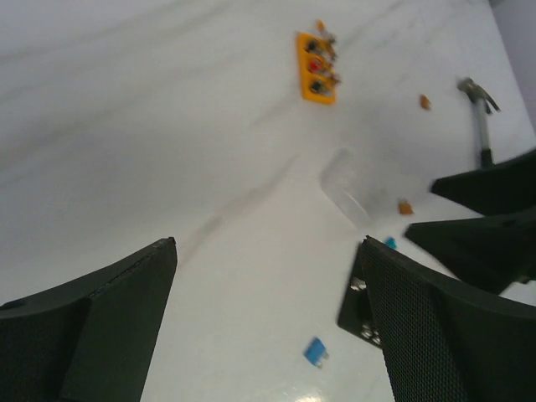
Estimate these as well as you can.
> I need to know whether the blue fuse at (315, 353) is less than 42 cm from the hand's fingertips.
Yes.
